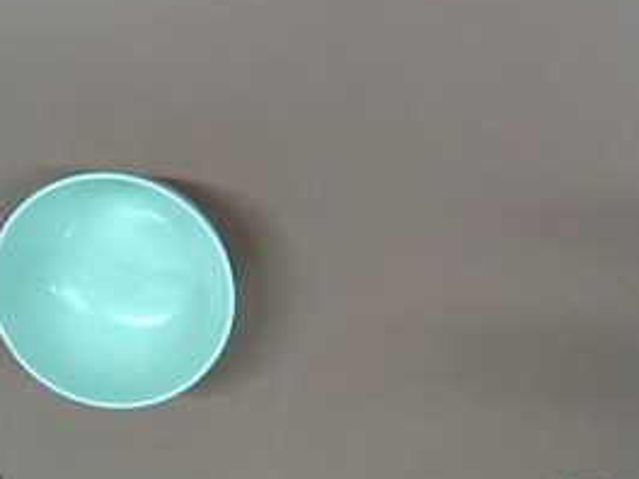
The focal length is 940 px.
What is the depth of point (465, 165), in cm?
54.0
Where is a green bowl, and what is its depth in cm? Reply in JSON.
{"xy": [112, 274], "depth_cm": 55.4}
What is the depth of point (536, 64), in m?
0.526
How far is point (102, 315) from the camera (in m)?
0.556
